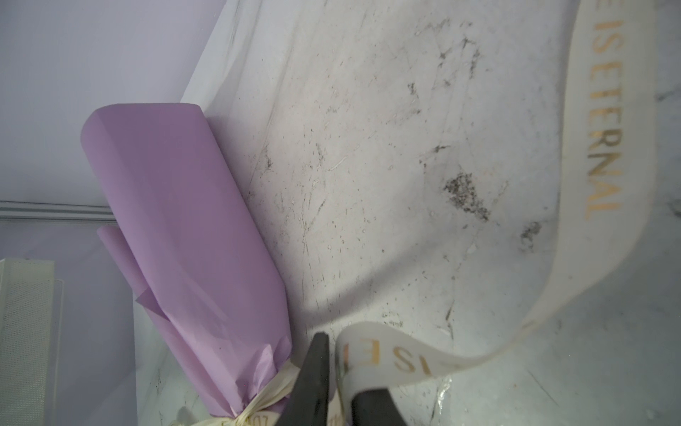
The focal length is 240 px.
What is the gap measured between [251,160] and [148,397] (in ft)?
1.686

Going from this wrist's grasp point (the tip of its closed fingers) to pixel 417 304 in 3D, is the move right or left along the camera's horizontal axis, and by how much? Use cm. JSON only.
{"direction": "right", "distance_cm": 4.9}

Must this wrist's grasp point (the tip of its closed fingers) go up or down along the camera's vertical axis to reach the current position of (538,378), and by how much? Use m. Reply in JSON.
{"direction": "down", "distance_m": 0.021}

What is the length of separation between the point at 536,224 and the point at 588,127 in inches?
1.67

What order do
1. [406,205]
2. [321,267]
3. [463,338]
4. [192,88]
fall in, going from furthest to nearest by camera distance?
[192,88] > [321,267] > [406,205] > [463,338]

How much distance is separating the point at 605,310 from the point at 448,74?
126mm

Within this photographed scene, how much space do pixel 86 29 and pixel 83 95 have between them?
0.385ft

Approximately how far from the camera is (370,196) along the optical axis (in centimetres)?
16.7

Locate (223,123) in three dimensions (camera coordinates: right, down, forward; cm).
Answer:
(-15.1, -10.4, 32.0)

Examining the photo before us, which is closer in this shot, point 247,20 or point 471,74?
point 471,74

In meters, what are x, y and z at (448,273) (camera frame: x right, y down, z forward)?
(0.062, 0.035, 0.132)

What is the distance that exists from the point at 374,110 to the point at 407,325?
134 millimetres

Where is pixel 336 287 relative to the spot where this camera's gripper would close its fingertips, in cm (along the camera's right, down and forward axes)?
(0.1, 0.7, 8.7)

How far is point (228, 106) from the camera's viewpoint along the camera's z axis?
314mm

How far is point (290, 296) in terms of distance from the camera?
0.703ft

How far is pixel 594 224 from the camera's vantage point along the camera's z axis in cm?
9.8

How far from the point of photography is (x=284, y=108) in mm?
237

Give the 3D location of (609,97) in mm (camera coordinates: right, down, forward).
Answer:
(111, -41, 97)

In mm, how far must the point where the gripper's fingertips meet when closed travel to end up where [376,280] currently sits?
72

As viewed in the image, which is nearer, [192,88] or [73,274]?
[192,88]

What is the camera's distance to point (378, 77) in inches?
6.65

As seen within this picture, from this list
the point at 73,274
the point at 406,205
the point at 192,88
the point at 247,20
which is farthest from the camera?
the point at 73,274

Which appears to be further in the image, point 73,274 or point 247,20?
point 73,274

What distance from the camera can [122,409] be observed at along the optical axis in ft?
1.739

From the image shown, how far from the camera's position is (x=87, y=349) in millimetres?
535

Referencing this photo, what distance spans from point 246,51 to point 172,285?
26.3 cm

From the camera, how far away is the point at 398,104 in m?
0.158
